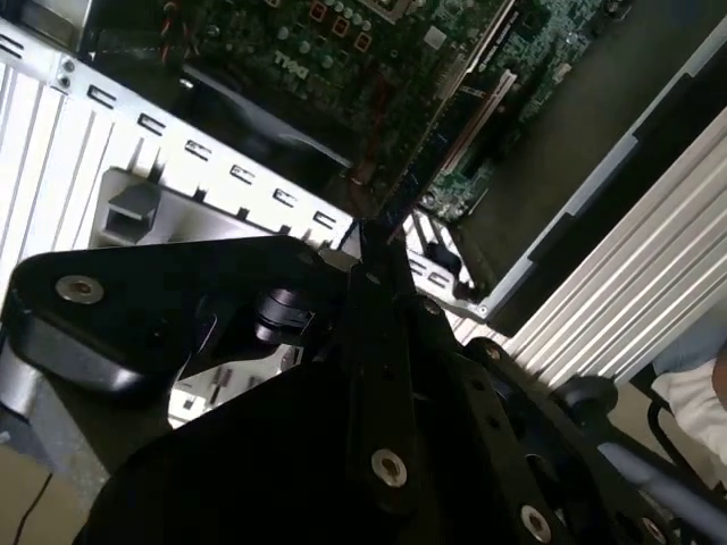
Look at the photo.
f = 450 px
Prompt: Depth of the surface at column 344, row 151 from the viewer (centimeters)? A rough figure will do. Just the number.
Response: 23

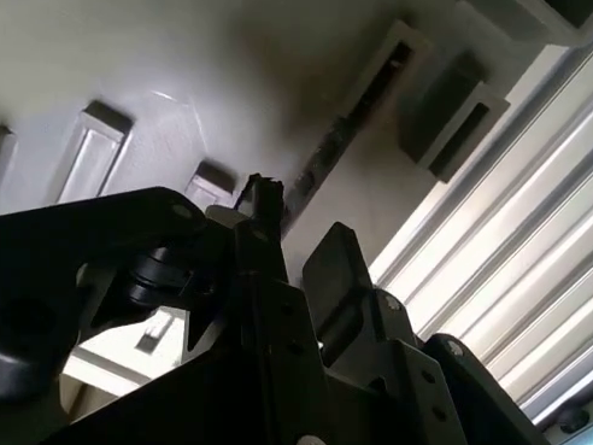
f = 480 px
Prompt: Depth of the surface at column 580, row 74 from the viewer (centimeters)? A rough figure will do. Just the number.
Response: 20

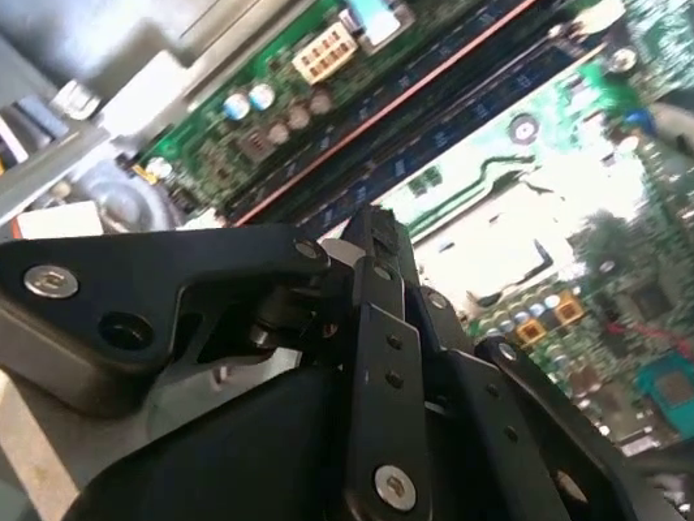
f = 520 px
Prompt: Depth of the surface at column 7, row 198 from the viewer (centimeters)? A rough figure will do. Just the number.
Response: 14

